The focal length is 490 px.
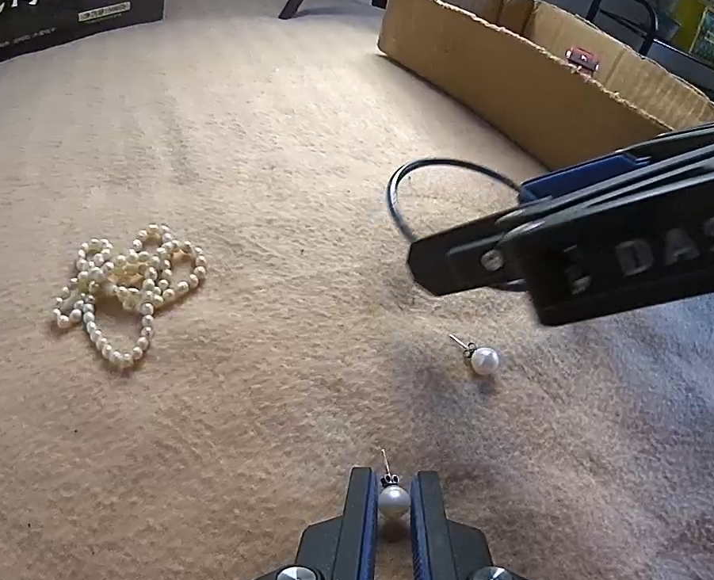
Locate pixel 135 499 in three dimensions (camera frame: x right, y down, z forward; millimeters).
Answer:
(-59, 52, 109)

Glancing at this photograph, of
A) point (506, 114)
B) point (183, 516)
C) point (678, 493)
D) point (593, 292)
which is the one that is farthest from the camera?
point (506, 114)

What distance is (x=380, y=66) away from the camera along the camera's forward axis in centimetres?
32.5

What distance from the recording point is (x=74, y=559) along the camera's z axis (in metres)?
0.094

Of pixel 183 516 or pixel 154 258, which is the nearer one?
pixel 183 516

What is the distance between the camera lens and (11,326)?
0.137m

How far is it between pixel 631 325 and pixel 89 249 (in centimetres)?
21.8

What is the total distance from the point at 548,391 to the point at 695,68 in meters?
2.978

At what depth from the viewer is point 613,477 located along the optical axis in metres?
0.132

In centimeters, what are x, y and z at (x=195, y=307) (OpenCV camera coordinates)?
(-5.3, 0.4, 15.4)

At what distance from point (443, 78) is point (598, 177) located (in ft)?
0.529

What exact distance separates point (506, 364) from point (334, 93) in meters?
0.199

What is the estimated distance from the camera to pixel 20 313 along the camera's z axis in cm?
14.1

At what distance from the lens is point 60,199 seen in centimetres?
18.3

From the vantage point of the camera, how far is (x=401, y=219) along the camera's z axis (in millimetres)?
200

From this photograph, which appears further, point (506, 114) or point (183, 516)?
point (506, 114)

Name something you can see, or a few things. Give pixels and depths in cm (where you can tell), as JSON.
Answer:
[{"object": "pearl stud earring", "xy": [393, 498], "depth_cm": 11.5}, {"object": "bangle", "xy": [427, 170]}, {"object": "pearl necklace", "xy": [129, 292]}]

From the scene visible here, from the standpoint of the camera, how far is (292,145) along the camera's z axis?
0.229 m
